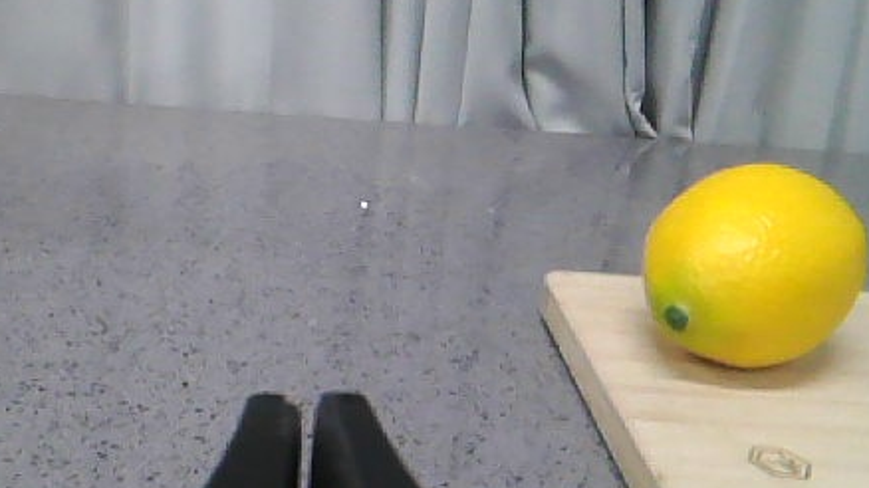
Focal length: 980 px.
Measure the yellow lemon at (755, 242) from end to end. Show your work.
Real size ≈ 7.3 cm
Endpoints: (755, 163), (755, 367)
Size in pixels = 367 - 163 = 204 px
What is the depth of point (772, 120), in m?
0.751
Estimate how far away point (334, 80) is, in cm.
73.8
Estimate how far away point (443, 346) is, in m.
0.388
